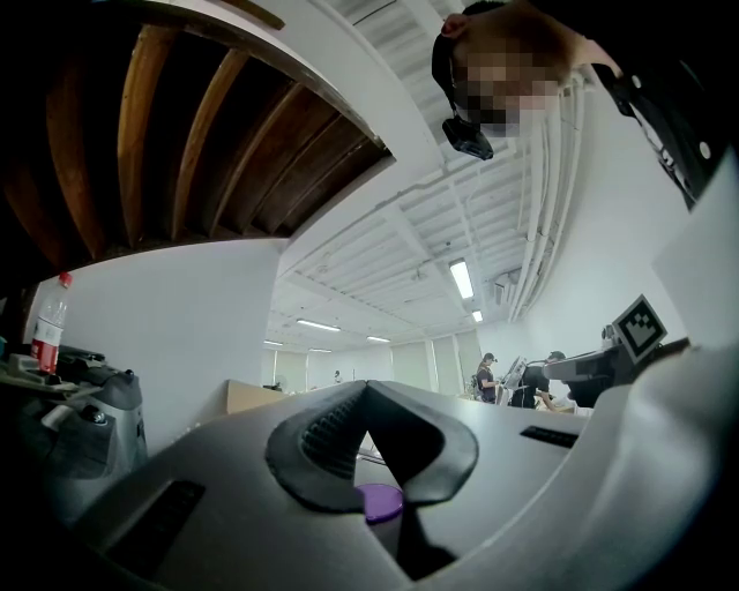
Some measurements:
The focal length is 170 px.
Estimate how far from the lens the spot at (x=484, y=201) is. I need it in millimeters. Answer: About 1397 millimeters.
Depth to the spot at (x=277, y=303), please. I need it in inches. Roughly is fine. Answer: 129 inches, roughly.
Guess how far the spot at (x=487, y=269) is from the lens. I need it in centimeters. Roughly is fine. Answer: Somewhere near 250 centimeters.
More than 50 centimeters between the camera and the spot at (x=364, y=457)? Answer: yes
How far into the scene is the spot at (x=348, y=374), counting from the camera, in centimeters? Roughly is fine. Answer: Close to 546 centimeters.
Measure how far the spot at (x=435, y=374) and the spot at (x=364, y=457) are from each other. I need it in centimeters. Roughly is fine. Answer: Roughly 459 centimeters.
